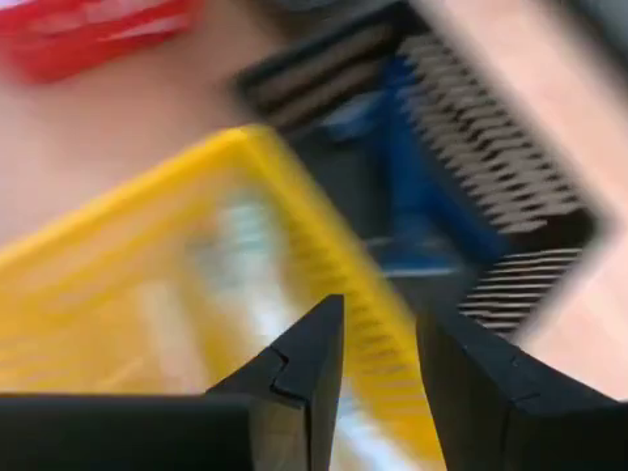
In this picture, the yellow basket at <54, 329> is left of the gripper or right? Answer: left
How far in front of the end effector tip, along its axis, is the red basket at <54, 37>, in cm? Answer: approx. 9.7cm
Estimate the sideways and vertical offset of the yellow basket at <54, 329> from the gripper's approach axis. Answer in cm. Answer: 12.5cm left / 3.5cm down
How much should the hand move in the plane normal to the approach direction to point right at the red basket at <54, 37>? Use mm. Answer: 133mm left / 72mm up
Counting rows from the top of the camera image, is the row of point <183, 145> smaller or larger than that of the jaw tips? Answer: smaller
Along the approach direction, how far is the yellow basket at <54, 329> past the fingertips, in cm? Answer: approx. 4.5cm
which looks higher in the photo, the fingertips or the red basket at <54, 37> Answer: the red basket at <54, 37>
